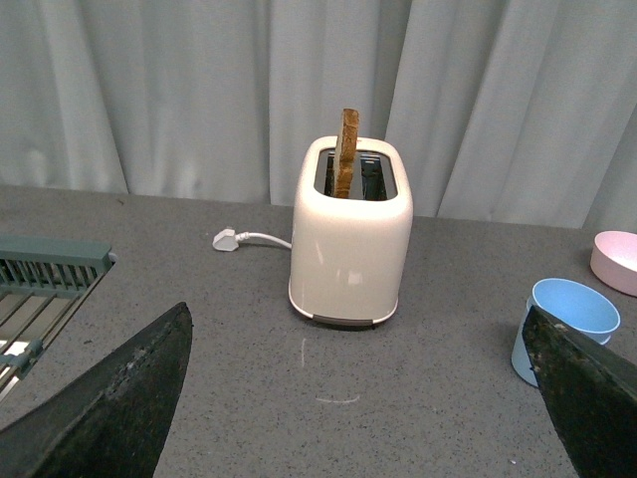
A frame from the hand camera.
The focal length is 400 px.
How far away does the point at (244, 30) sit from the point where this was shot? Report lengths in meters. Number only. 0.586
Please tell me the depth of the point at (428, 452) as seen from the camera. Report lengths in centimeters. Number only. 36.0
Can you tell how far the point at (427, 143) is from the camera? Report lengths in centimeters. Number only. 65.0
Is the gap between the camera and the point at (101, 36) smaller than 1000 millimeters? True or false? true
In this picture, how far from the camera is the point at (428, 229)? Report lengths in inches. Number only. 27.1
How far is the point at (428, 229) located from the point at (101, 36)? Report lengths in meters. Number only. 0.606
